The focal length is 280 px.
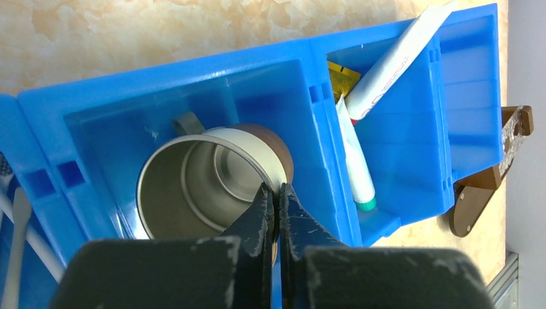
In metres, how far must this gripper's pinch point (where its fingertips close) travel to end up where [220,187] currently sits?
0.054

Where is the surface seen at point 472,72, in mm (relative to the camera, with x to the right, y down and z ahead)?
(257, -108, 362)

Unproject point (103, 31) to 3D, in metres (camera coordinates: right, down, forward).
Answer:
(-0.133, -0.094, 0.211)

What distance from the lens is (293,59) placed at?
174 millimetres

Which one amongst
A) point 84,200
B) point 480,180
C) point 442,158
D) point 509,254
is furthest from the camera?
point 509,254

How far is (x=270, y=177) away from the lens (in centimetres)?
13.9

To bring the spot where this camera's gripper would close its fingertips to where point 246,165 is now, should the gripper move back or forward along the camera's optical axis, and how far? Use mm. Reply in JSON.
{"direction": "forward", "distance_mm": 35}

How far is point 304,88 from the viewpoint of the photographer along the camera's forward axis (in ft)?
0.595

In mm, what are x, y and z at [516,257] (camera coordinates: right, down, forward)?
(680, 294, 784)

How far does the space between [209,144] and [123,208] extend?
11.0 cm

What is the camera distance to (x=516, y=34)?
67.5cm

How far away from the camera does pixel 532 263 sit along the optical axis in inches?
30.41

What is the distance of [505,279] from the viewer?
745 mm

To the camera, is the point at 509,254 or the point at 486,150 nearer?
the point at 486,150

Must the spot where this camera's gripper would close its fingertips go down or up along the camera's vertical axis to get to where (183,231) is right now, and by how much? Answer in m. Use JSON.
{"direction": "down", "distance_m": 0.027}

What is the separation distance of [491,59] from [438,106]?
0.146 meters

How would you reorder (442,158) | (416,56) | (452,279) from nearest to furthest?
1. (452,279)
2. (416,56)
3. (442,158)

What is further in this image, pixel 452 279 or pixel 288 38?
pixel 288 38

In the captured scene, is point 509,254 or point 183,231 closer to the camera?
point 183,231

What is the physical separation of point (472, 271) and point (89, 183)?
0.457 feet

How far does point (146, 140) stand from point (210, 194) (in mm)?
90

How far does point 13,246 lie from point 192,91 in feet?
0.550

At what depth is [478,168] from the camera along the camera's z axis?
0.399m

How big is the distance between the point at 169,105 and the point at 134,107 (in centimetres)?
2.8

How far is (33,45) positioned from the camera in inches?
7.47

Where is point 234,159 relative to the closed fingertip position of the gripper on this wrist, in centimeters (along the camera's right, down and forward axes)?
(-2.9, -1.6, 3.5)

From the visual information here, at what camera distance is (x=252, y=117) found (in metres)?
0.250
